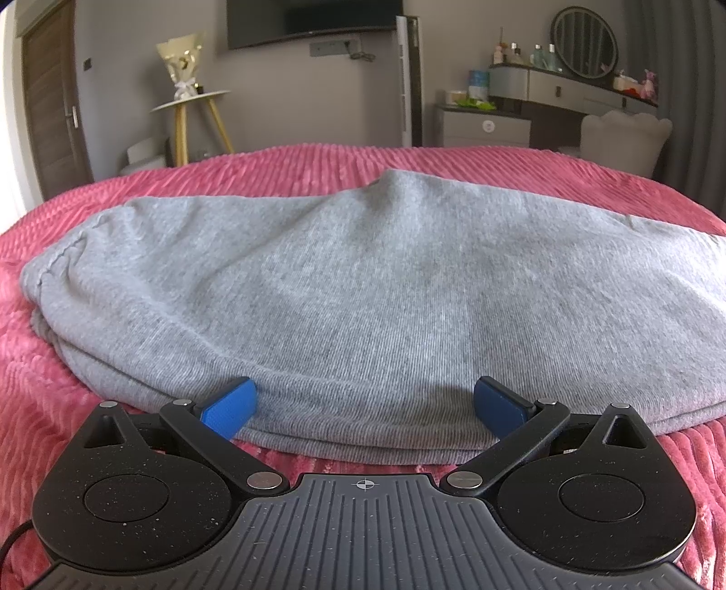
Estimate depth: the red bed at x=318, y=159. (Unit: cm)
45.5 cm, roughly.

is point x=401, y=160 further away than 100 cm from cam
no

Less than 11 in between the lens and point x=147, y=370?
yes

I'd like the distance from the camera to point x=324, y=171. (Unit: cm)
I'd say 42.5 cm.

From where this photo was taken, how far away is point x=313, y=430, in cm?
It's 12.6 cm away.

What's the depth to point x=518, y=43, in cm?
Roughly 118.5 cm from the viewpoint.

